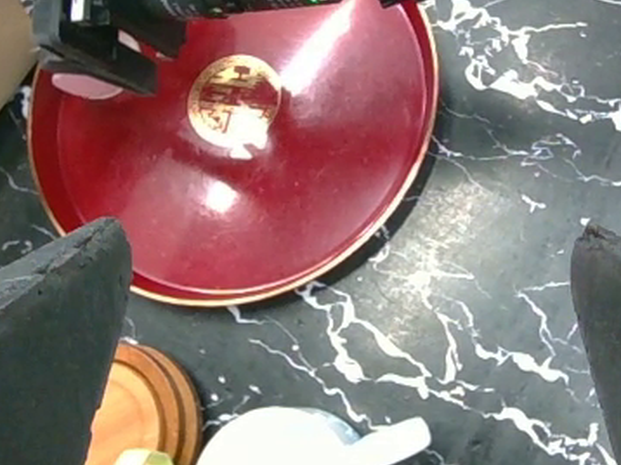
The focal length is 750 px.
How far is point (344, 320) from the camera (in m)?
0.491
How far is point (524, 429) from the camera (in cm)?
45.3
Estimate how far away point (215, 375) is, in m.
0.495
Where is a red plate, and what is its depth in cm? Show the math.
Position in the image: (247, 169)
Endpoints: (42, 197), (433, 120)
Size in the image = √((433 - 42)² + (197 - 120)²) = 399 px
Actual size ≈ 28.2 cm
Distance from the camera = focal length × actual size / size in the image = 750 × 28.2 / 399 = 53.0 cm
